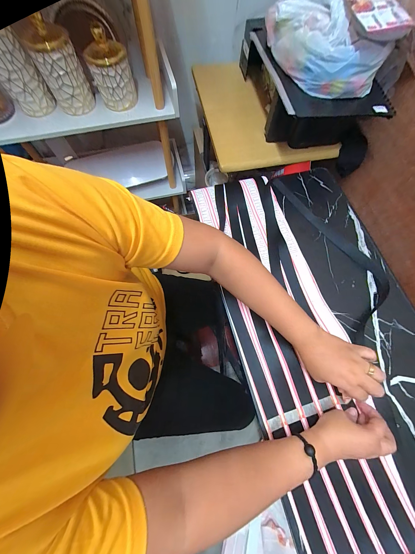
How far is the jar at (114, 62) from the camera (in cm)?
62.7
